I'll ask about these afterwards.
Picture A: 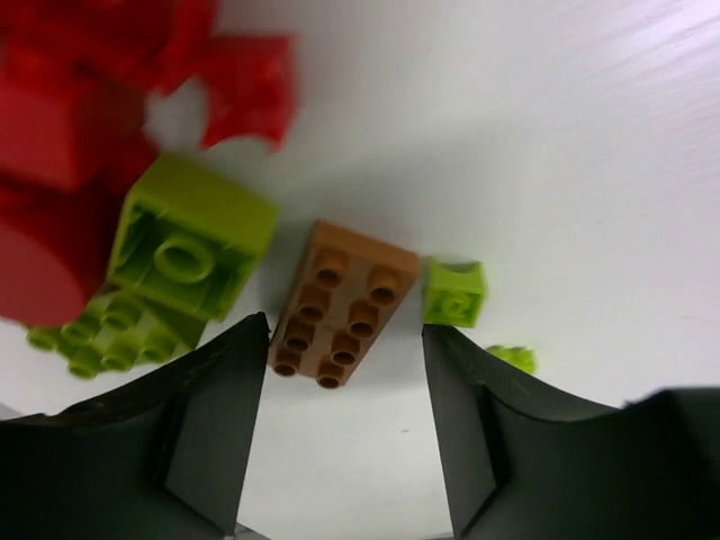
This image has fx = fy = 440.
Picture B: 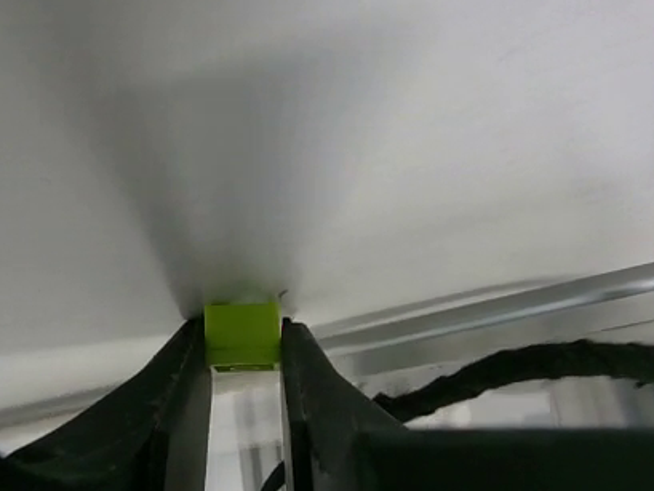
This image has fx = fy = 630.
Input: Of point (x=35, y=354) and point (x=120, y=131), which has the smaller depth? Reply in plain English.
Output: In the comparison between point (x=35, y=354) and point (x=120, y=131), the closer to the camera is point (x=120, y=131).
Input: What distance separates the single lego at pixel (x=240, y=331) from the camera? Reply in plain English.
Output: Relative to the camera, the single lego at pixel (x=240, y=331) sits at a depth of 0.133 meters.
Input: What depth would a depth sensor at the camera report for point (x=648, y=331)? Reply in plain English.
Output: In camera coordinates, point (x=648, y=331) has a depth of 0.172 meters.
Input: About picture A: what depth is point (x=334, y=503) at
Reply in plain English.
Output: Looking through the camera, point (x=334, y=503) is about 0.268 meters away.
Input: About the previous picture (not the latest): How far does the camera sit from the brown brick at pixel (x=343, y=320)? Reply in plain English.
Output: The brown brick at pixel (x=343, y=320) lies at roughly 0.135 meters from the camera.
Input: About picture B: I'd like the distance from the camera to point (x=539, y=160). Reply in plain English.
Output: The distance from the camera to point (x=539, y=160) is 0.087 meters.
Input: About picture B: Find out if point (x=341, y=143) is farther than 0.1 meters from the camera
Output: No.
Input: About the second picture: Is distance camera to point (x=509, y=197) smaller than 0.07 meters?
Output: No.
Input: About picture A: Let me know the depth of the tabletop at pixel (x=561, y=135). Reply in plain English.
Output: Relative to the camera, the tabletop at pixel (x=561, y=135) sits at a depth of 0.101 meters.
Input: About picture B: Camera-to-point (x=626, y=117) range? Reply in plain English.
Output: Along the camera's viewing axis, point (x=626, y=117) is 0.079 meters out.
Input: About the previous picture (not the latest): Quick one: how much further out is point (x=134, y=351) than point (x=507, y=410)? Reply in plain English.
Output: The distance from the camera to point (x=134, y=351) minus the distance to point (x=507, y=410) comes out to 0.073 meters.
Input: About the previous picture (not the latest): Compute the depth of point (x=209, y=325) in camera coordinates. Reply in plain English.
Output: Seen from the camera, point (x=209, y=325) lies at a depth of 0.160 meters.
